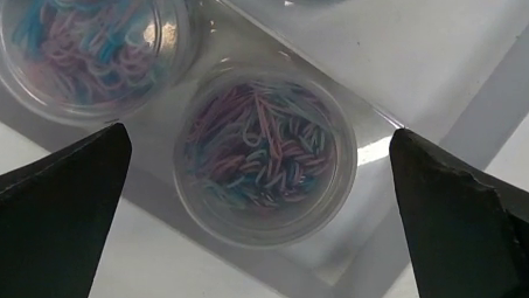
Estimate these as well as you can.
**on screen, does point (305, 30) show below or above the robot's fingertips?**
above

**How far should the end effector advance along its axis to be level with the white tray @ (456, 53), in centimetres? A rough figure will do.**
6 cm

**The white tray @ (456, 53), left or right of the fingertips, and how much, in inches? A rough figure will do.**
right: 3 in

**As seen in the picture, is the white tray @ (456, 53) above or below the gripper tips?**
above

